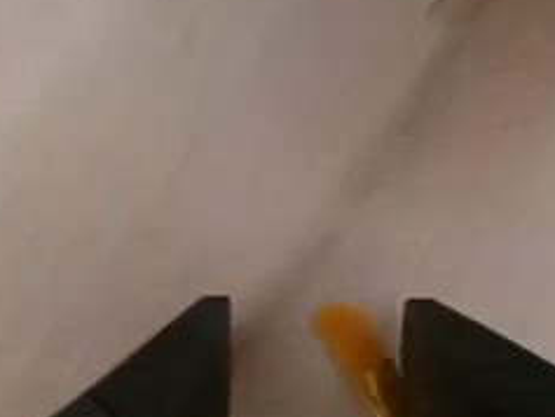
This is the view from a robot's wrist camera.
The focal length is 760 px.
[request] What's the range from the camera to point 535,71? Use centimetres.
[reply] approx. 13.0 centimetres
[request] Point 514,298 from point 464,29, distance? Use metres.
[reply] approx. 0.046 metres
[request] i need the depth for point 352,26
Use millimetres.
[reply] approx. 127 millimetres
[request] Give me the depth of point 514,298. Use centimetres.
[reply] approx. 12.2 centimetres
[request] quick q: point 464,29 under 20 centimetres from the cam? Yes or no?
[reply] yes
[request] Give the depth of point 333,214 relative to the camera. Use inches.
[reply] approx. 4.7 inches
